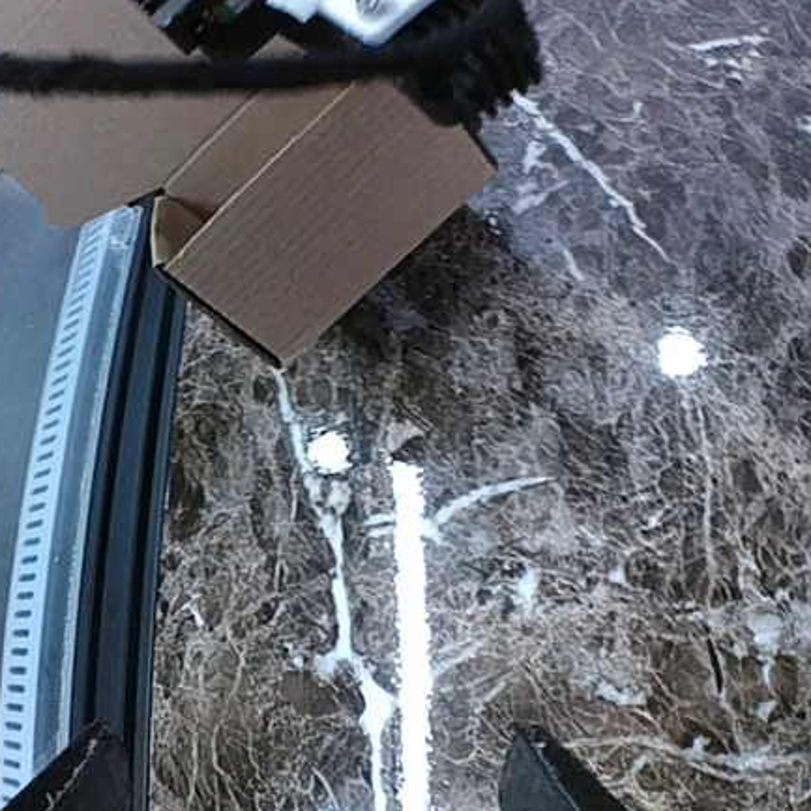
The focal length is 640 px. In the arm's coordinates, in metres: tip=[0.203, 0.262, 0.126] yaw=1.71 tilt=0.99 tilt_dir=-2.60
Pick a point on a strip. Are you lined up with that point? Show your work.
Strip: at (55, 547)
Going straight down, the gripper lands at: (506, 729)
Gap right in the image ≈ -0.242 m
Gap up in the image ≈ 0.092 m
Image right, in the arm's axes = (cos(yaw), sin(yaw)) = (cos(1.71), sin(1.71)) = (-0.139, 0.990)
Image up, in the arm's axes = (-sin(yaw), cos(yaw)) = (-0.990, -0.139)
Move = gap right × image right + gap up × image up = -0.242 × (-0.139, 0.990) + 0.092 × (-0.990, -0.139) = (-0.057, -0.252) m
Target = tip + move = (0.203, 0.262) + (-0.057, -0.252) = (0.146, 0.010) m
Distance to move = √((-0.057)² + (-0.252)²) = 0.258 m
Lined up (within 0.02 m)? 0.258 ≥ 0.02, so no
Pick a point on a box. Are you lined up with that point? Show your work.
Box: at (298, 229)
Going straight down, the gripper lands at: (506, 729)
Gap right in the image ≈ -0.034 m
Gap up in the image ≈ 0.160 m
Image right, in the arm's axes = (cos(yaw), sin(yaw)) = (cos(1.71), sin(1.71)) = (-0.139, 0.990)
Image up, in the arm's axes = (-sin(yaw), cos(yaw)) = (-0.990, -0.139)
Move = gap right × image right + gap up × image up = -0.034 × (-0.139, 0.990) + 0.160 × (-0.990, -0.139) = (-0.154, -0.056) m
Target = tip + move = (0.203, 0.262) + (-0.154, -0.056) = (0.049, 0.206) m
Distance to move = √((-0.154)² + (-0.056)²) = 0.164 m
Lined up (within 0.02 m)? 0.164 ≥ 0.02, so no
